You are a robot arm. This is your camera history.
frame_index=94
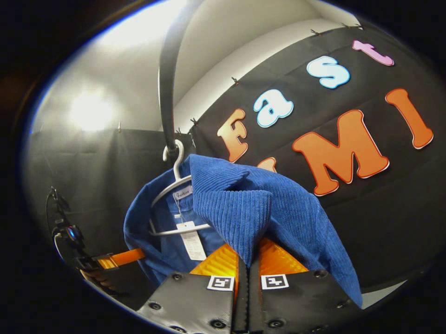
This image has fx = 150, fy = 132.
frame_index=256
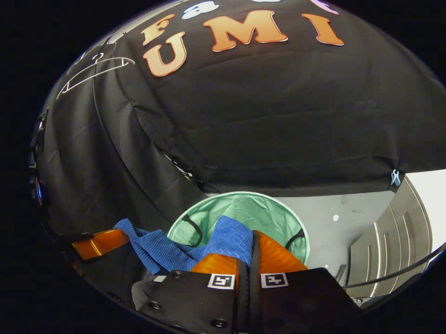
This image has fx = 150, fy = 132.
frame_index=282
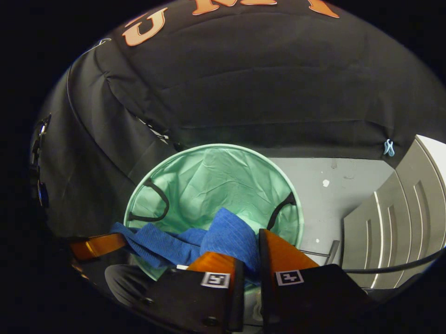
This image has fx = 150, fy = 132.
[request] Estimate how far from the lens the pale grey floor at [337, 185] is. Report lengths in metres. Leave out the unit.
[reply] 0.794
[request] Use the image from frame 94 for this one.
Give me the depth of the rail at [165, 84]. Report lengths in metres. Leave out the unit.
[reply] 0.131
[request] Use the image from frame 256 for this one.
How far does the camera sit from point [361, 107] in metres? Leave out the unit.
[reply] 0.465
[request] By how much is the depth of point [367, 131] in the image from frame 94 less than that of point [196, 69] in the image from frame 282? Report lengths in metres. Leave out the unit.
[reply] 0.194
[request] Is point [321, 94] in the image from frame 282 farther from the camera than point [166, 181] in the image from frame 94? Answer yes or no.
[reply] Yes.
